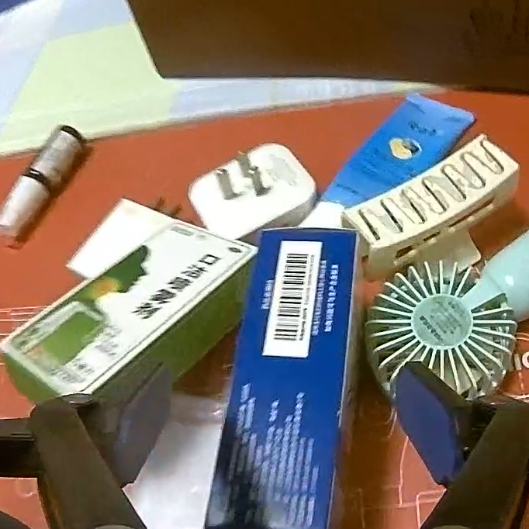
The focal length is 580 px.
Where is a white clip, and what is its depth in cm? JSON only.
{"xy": [430, 193], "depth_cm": 25.4}
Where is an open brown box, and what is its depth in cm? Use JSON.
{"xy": [400, 8], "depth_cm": 30.8}
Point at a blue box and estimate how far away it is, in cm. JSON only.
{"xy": [292, 364], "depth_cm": 19.2}
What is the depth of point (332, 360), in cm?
19.1
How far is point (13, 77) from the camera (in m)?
0.450
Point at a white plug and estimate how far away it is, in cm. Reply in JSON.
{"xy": [253, 186], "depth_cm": 29.1}
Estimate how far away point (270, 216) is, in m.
0.283
